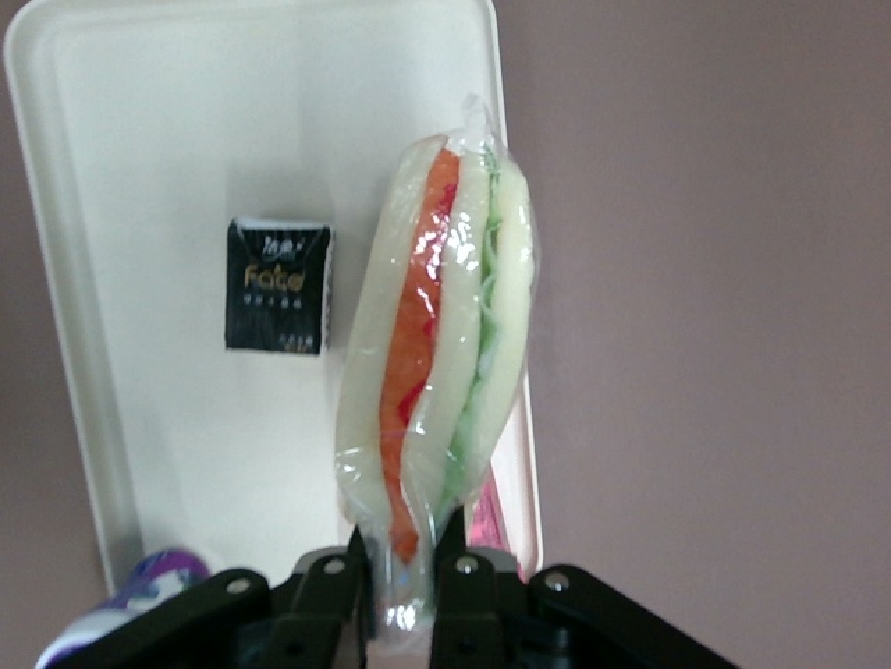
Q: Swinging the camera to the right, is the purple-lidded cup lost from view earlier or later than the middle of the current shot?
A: earlier
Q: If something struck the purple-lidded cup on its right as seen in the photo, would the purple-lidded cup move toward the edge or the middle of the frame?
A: the edge
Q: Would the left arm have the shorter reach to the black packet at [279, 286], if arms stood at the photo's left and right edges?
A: yes
